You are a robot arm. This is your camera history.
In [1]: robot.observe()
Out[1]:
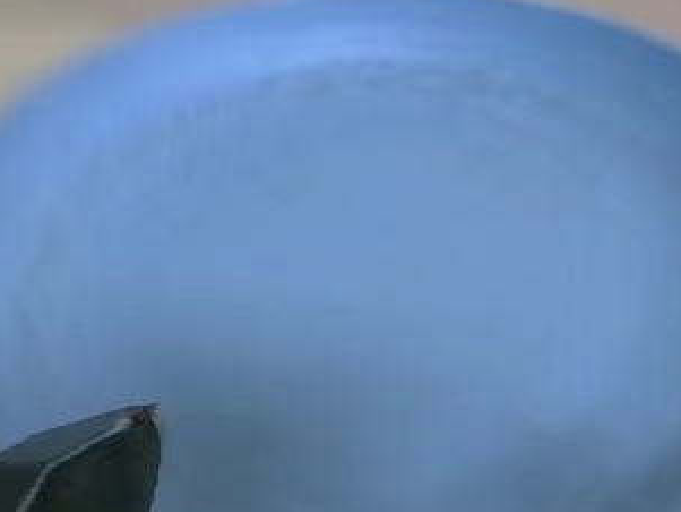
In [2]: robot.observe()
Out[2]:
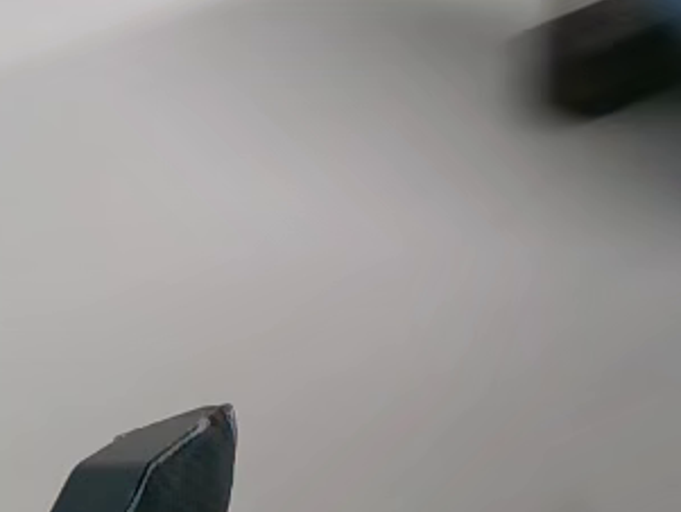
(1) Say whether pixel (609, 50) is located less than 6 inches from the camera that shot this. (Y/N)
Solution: N
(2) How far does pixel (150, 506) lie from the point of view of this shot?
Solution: Its depth is about 2.9 inches.
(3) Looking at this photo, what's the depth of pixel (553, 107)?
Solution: The depth is 9.5 inches.
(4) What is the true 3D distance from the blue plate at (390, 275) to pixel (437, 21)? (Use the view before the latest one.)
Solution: About 3.7 inches apart.
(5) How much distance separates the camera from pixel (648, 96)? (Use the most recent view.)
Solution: Maybe 9.4 inches.
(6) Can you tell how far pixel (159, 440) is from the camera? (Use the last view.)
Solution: 3.4 inches or so.
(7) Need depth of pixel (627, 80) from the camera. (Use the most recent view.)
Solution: Its depth is about 9.3 inches.
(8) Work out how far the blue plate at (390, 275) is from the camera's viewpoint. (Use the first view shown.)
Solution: Its depth is about 8.0 inches.
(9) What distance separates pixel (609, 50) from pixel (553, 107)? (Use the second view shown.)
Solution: Around 0.8 inches.
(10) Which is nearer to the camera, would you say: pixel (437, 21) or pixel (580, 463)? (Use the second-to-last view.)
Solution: Pixel (580, 463), it seems.
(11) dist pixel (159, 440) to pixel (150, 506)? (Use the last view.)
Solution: My estimate is 0.5 inches.
